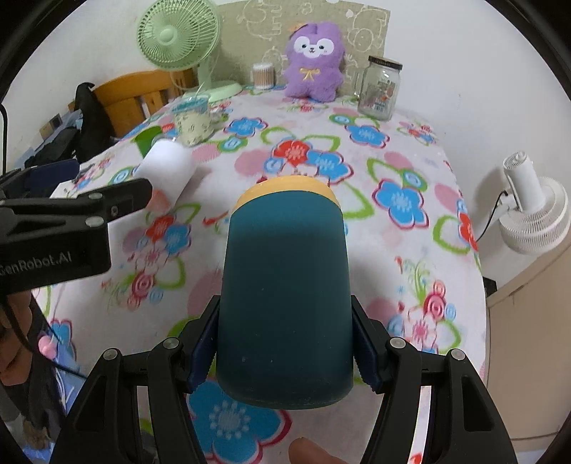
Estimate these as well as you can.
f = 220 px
**Question:** How far is the spot at pixel (180, 276) from the spot at pixel (313, 248)? Answer in cm. Round it. Tell me briefly.
**Answer:** Looks like 15 centimeters.

**Question:** Does this frame include the floral desk?
**Answer:** Yes

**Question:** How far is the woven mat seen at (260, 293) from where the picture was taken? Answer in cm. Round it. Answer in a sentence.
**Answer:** I'd need a view that shows the woven mat, and this one doesn't.

